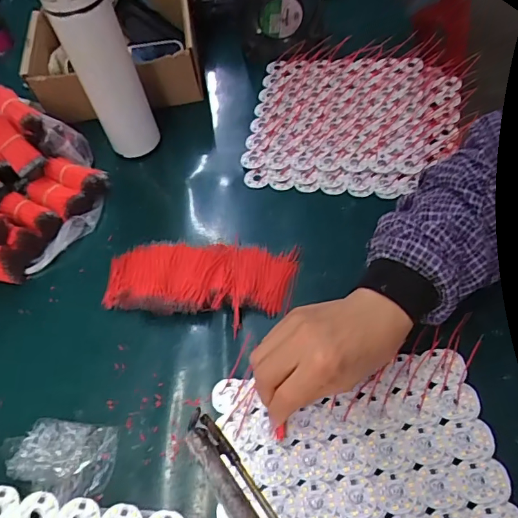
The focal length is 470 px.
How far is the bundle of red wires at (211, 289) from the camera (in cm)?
47.9
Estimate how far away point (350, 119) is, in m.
0.589
